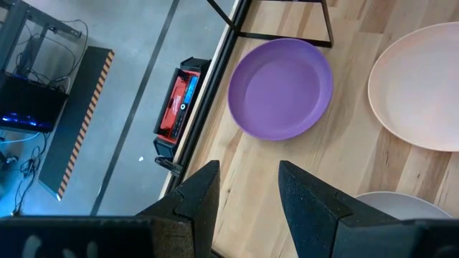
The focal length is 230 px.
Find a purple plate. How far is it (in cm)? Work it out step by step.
Location: (281, 83)
Edge pixels: (241, 128), (318, 51)
Apparent span = √((318 - 241)² + (128 - 51)²) = 109 px
True span ≈ 19.4 cm
Depth = focal length × true span / apparent span = 230 × 19.4 / 109 = 40.9 cm
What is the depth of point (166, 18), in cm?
199.0
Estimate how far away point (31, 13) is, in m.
2.247
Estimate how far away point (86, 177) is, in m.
2.031
